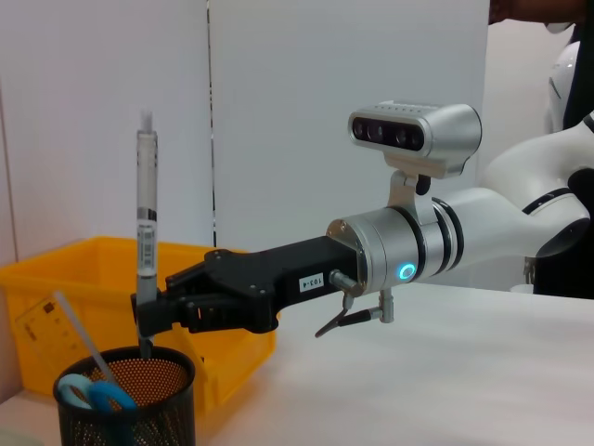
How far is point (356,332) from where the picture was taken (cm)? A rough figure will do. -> Looks like 66 centimetres.
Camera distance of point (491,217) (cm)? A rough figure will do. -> Its depth is about 40 centimetres.
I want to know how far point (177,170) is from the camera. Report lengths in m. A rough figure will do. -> I'd say 0.80 metres.
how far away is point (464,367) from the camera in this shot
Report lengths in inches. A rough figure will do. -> Roughly 23 inches.
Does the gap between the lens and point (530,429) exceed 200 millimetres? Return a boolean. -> True
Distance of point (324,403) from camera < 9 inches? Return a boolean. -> False
